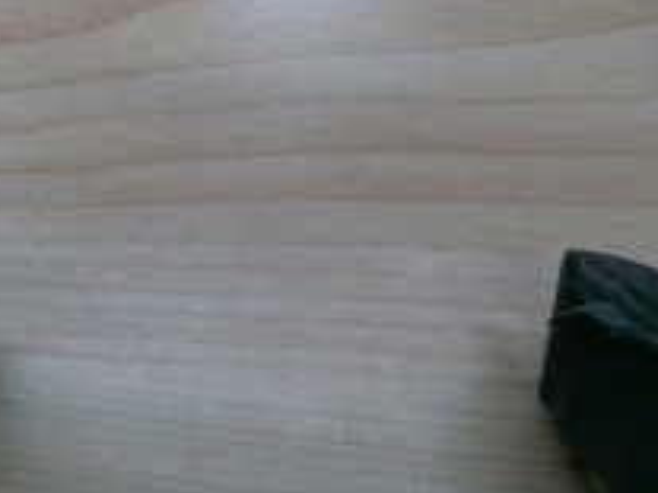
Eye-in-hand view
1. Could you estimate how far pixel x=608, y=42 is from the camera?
It's 14.8cm away.
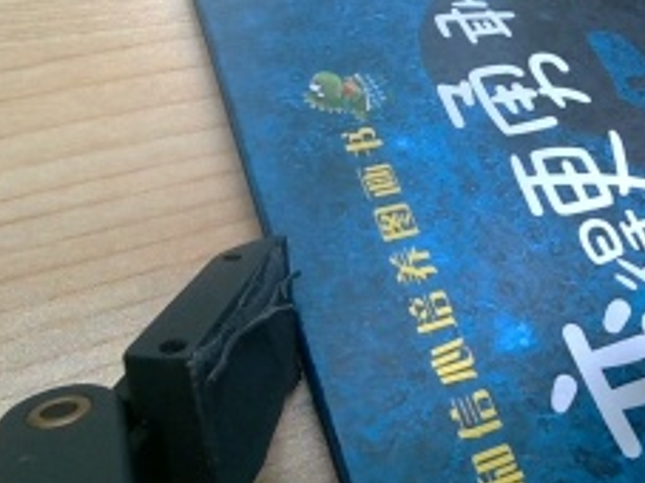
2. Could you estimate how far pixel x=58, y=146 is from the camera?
It's 12.8cm away.
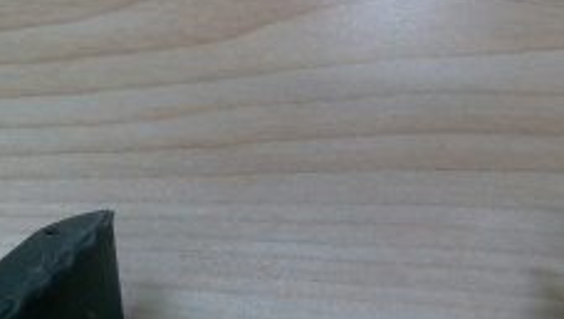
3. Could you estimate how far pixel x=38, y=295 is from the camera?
It's 6.3cm away.
